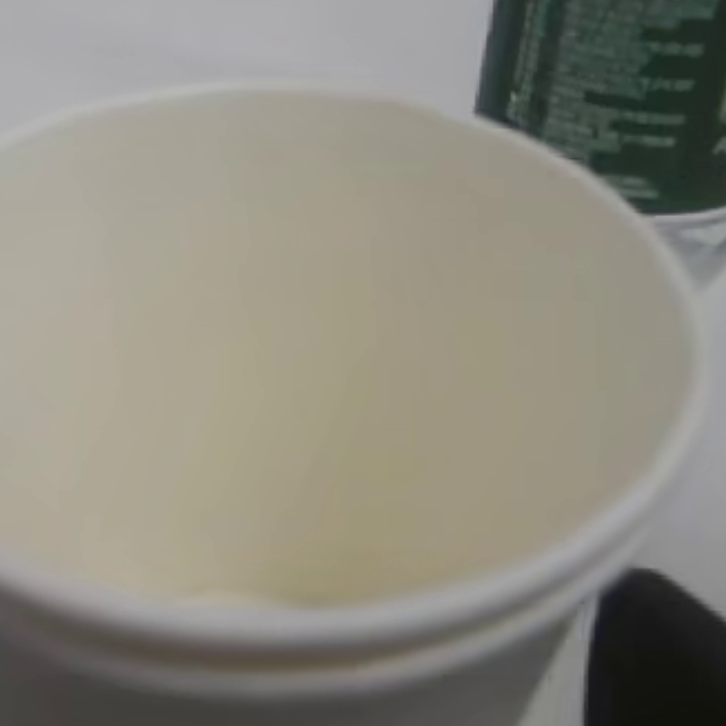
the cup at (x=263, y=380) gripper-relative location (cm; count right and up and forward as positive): (+0, +2, +2)
